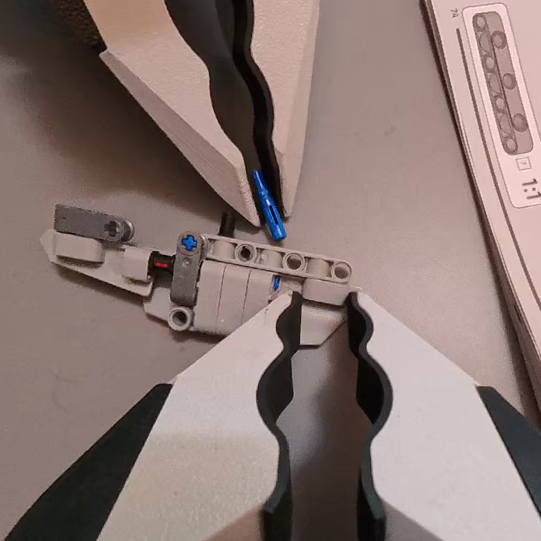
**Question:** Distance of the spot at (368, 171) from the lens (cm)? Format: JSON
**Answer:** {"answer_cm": 17.0}

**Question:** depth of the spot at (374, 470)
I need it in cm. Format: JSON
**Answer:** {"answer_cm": 6.9}

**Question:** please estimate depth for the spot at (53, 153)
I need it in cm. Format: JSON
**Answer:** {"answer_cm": 18.7}

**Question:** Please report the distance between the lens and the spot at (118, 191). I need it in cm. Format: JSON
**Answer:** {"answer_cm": 18.0}

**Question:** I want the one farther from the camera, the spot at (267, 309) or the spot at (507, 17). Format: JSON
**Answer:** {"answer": "spot at (507, 17)"}

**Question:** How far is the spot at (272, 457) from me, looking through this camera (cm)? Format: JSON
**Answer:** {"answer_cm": 7.4}

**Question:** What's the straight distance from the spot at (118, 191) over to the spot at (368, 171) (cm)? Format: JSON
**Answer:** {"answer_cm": 9.1}

